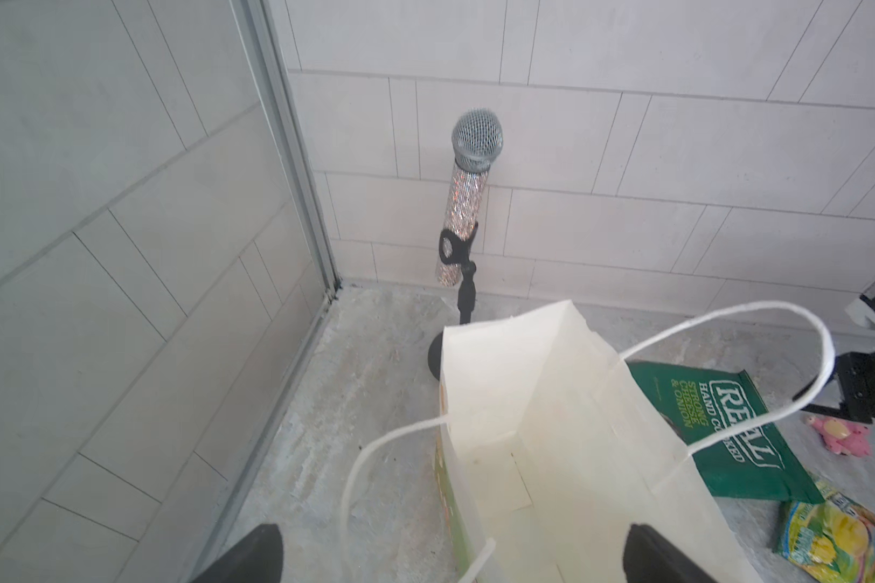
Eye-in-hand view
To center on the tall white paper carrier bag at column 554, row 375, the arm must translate right.
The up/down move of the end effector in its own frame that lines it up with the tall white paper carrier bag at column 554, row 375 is 11.5 centimeters down.
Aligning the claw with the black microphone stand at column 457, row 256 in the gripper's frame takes 0.1 centimeters to the left and 4.9 centimeters down.
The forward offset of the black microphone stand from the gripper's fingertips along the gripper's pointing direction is 39.2 centimeters.
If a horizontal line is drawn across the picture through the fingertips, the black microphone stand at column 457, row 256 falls above it.
